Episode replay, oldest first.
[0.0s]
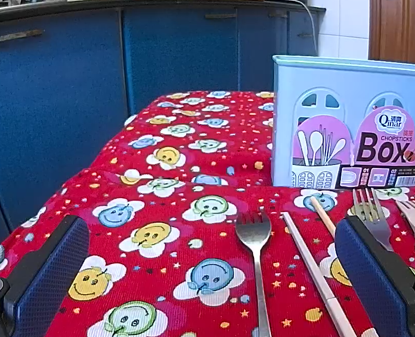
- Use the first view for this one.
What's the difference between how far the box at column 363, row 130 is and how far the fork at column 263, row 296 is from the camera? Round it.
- 3 in
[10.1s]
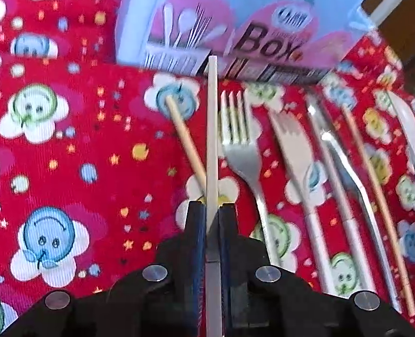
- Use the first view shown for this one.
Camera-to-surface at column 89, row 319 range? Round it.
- 6 in
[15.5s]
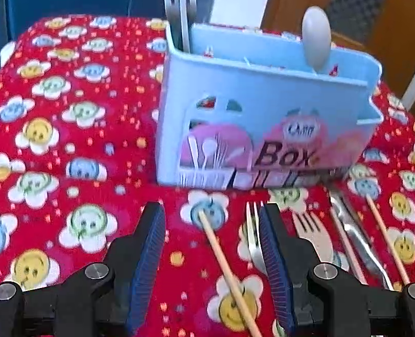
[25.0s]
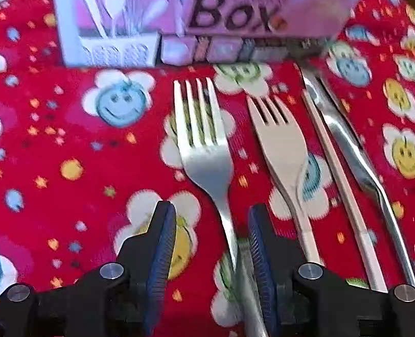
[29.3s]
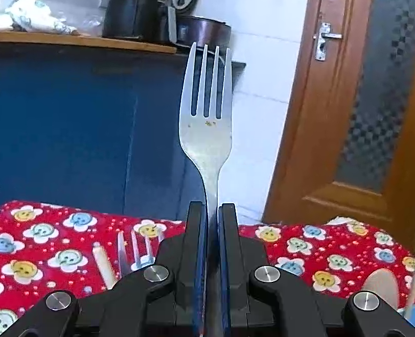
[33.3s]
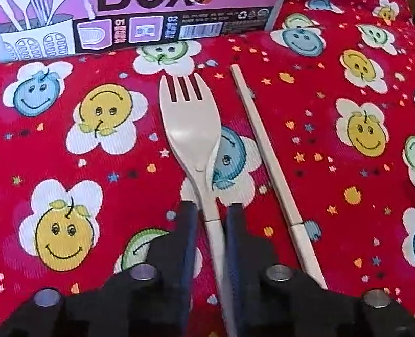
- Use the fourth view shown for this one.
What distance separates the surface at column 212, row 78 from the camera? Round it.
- 7 in
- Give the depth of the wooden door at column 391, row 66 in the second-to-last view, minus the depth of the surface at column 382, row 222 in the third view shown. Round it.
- 37 in
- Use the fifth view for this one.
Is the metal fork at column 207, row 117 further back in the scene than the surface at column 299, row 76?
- No
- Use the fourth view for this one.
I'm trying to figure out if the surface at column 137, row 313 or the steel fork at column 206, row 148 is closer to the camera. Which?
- The surface at column 137, row 313
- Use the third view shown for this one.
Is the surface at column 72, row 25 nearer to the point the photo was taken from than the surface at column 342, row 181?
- No
